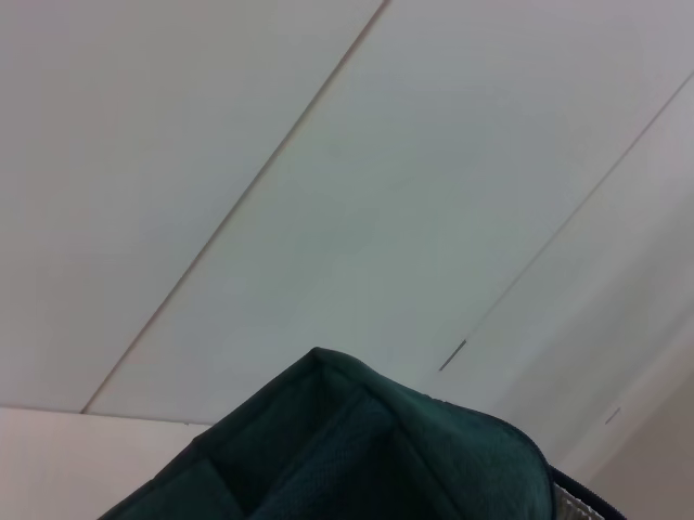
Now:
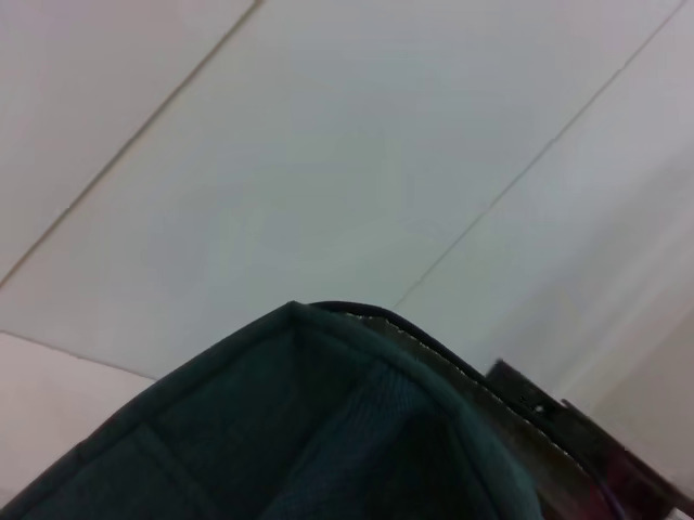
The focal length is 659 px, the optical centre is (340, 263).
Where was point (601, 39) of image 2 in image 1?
[681, 36]
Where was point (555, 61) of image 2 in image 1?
[633, 68]
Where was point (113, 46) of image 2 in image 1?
[183, 162]
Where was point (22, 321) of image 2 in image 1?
[122, 409]
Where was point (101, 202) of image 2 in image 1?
[185, 296]
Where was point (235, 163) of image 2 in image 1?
[308, 235]
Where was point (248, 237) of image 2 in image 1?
[326, 297]
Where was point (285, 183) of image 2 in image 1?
[358, 242]
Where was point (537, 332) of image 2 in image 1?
[626, 320]
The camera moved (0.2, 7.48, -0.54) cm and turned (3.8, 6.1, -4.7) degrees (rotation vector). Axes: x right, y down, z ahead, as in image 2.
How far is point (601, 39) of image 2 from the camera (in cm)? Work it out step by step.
Match in image 1: (681, 36)
Lens distortion: small
Corrected for the turn = (681, 36) rotated by (-3.8, -6.1, 4.7) degrees = (605, 117)
Disparity in y = 117 − 39 = 78 px
Pixels from centre = 117 − 263 = -146 px
Depth = (focal length × move down − pixels from centre × move ahead) / disparity = (659 × 7.48 − (-146) × (-0.54)) / 78 = (4929.32 − 78.84) / 78 = 4850.48 / 78 = 62.2 cm
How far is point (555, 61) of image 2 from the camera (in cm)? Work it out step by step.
Match in image 1: (633, 68)
Lens distortion: small
Corrected for the turn = (633, 68) rotated by (-3.8, -6.1, 4.7) degrees = (561, 142)
Disparity in y = 142 − 61 = 81 px
Pixels from centre = 142 − 263 = -121 px
Depth = (focal length × move down − pixels from centre × move ahead) / disparity = (659 × 7.48 − (-121) × (-0.54)) / 81 = (4929.32 − 65.34) / 81 = 4863.98 / 81 = 60.0 cm
